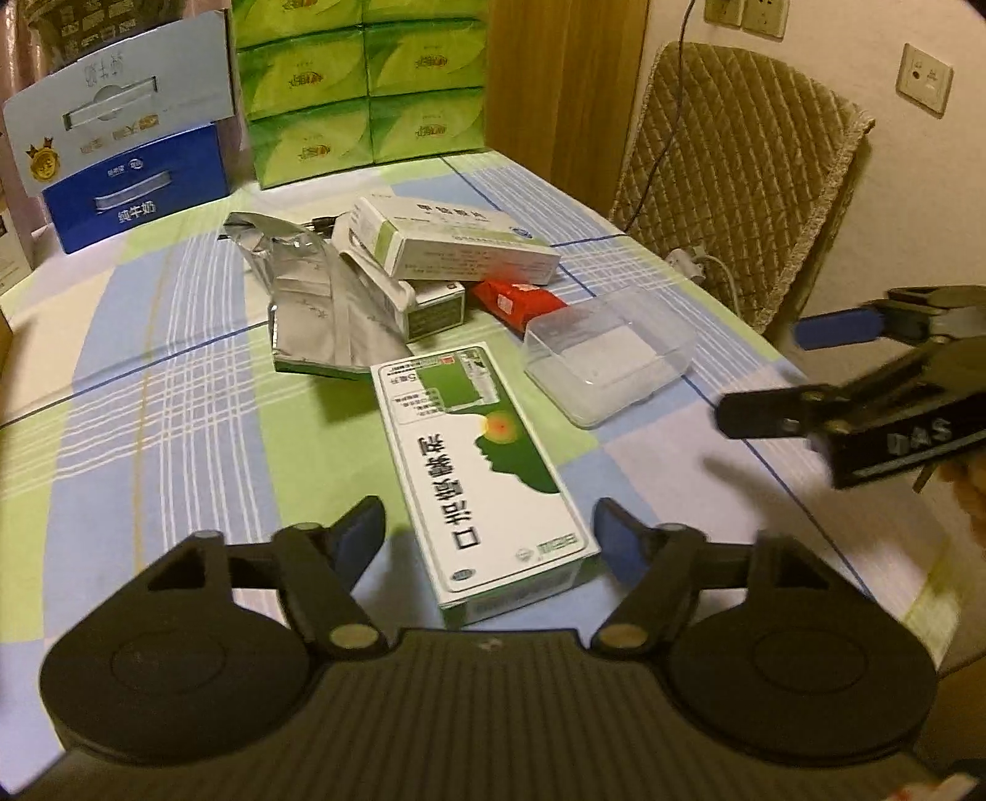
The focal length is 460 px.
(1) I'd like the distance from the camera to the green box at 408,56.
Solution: 37.8 cm.
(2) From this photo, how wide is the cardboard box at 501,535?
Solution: 5.3 cm.
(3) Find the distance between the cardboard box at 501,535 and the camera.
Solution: 14.6 cm.
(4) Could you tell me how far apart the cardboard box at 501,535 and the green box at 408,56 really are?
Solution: 46.7 cm.
